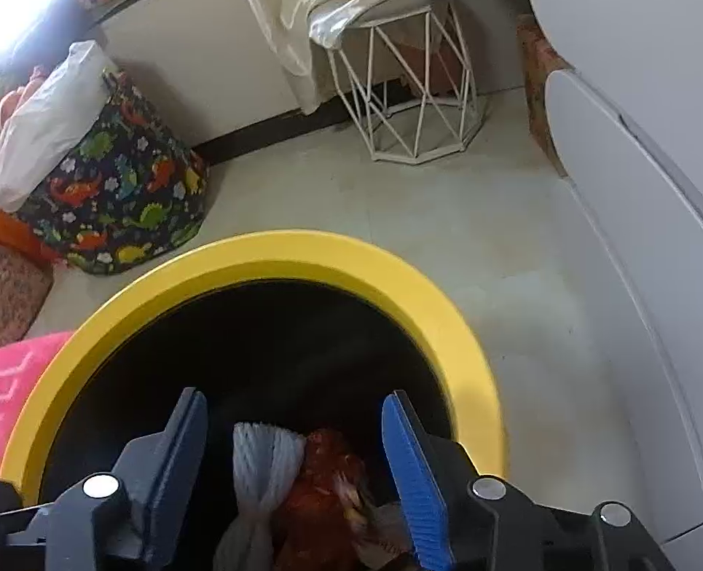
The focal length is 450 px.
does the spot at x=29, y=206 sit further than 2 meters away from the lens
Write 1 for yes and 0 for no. 0
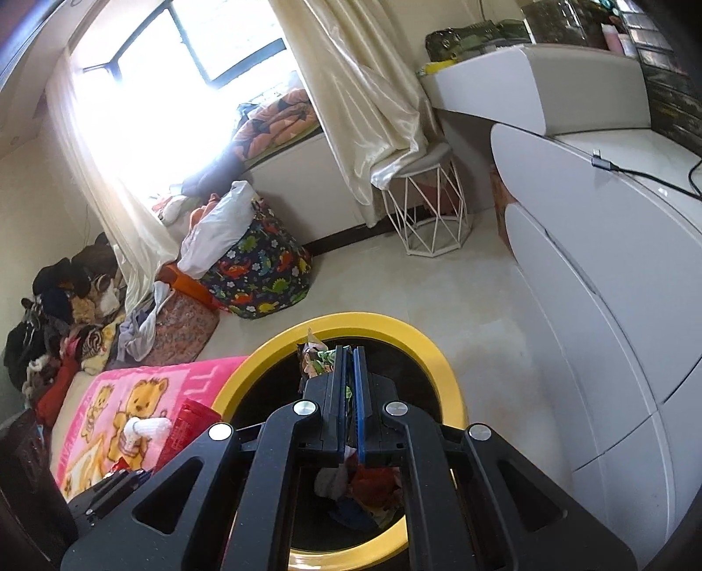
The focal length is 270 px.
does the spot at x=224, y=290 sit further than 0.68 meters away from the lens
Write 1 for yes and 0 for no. 1
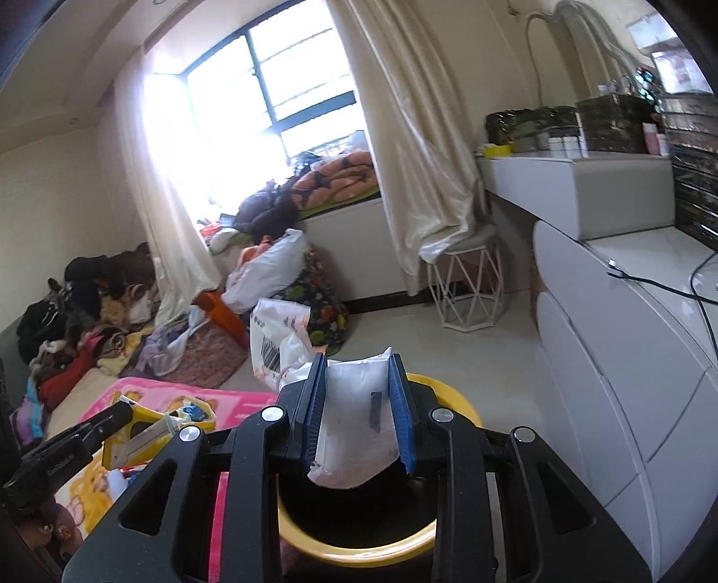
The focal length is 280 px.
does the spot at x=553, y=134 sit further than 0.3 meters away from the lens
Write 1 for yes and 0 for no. 1
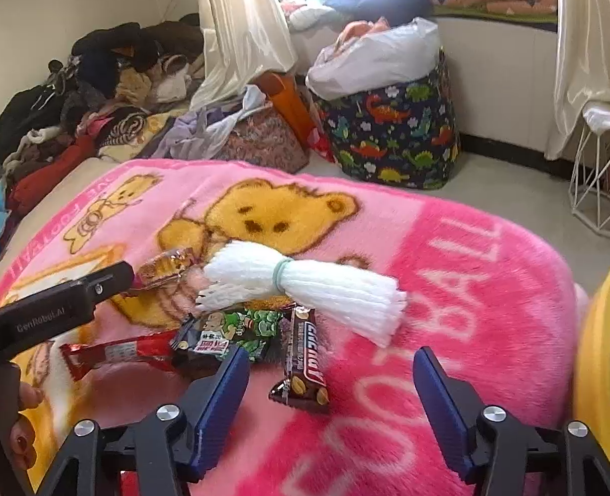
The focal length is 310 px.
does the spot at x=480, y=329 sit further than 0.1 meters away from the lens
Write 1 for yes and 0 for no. 1
